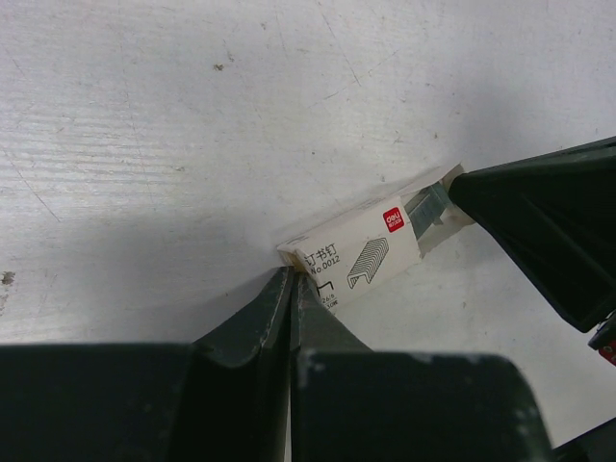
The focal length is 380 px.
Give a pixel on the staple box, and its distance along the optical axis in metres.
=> (361, 252), 0.147 meters
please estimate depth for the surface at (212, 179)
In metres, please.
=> The surface at (212, 179) sits about 0.139 meters away.
